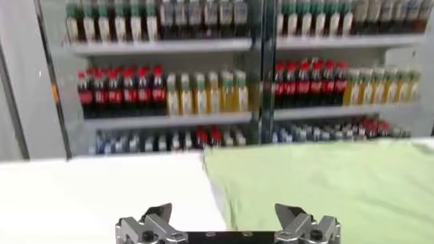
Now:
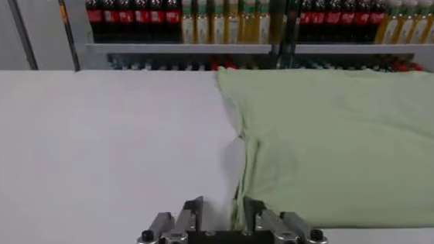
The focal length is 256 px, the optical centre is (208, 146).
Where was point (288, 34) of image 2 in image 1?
[265, 102]
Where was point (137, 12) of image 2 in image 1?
[125, 92]
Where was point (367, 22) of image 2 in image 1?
[334, 89]
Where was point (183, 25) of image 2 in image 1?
[169, 99]
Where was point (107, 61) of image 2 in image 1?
[96, 135]
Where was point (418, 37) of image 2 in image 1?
[379, 99]
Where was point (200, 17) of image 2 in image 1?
[184, 92]
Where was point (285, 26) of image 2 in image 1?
[262, 95]
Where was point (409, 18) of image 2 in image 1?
[368, 84]
